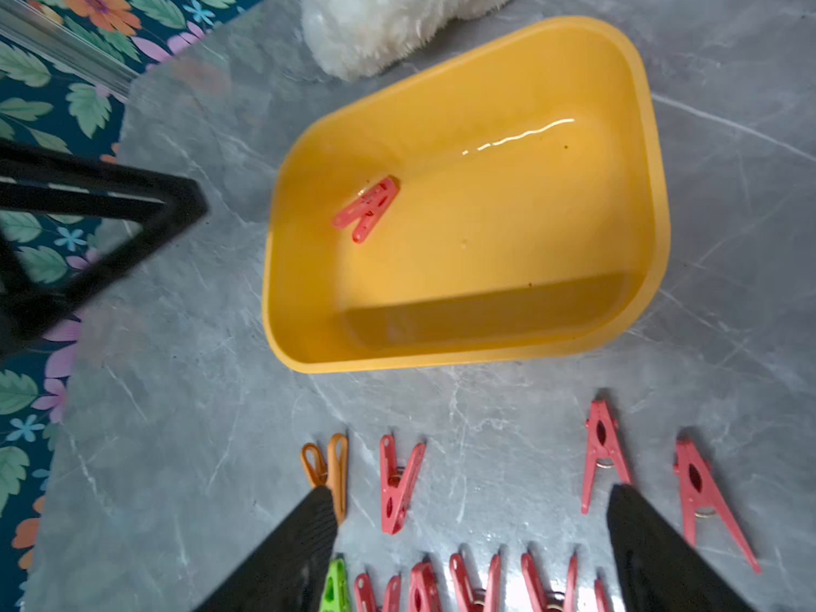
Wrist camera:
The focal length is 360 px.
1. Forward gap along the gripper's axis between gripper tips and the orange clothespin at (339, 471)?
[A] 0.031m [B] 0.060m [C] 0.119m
C
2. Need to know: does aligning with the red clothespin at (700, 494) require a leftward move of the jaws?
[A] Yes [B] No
B
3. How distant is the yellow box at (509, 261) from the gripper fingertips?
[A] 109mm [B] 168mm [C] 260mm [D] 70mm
B
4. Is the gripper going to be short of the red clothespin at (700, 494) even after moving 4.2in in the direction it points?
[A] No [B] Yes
A
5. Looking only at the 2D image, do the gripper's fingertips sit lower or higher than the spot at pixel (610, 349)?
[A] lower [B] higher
A
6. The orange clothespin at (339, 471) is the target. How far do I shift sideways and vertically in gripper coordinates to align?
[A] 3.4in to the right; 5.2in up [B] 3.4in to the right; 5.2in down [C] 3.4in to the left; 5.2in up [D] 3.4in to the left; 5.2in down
D
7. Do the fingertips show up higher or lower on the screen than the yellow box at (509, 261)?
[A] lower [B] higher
A
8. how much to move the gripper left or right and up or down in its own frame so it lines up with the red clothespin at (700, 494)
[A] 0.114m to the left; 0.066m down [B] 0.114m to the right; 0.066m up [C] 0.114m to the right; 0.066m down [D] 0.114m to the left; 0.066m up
C
